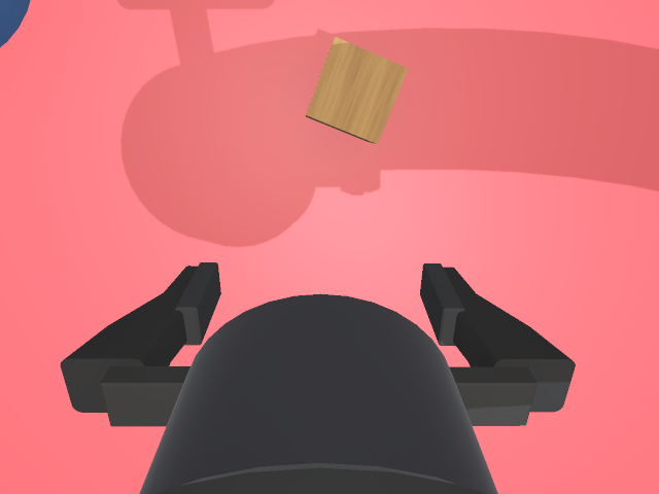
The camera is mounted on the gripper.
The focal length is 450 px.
Operator: Which is closer to the camera if you compare the spot at column 588, row 119 and the block at column 356, row 91?
Robot: The block at column 356, row 91
Operator: From where this photo was taken, how far away is the spot at column 0, row 147? (in millimeters) No need to be exact.
Robot: 204mm
Operator: Estimate the distance from the camera to the spot at column 157, row 8. (in millimeters) No need to be exact.
Robot: 194mm
Operator: How far does the spot at column 221, row 65 lie from the point of view of this shot? (in millimeters) No need to be exact.
Robot: 201mm
Operator: Distance between the spot at column 281, row 9 and the block at column 356, row 91 please
(in millimeters) No need to be exact.
Robot: 56mm
Operator: Can you tell how far the spot at column 26, row 372 is from the camera? (in millimeters) No need to be exact.
Robot: 233mm
Operator: I want to know how far the spot at column 281, row 9 is from the camera. (in millimeters) No need to be exact.
Robot: 197mm
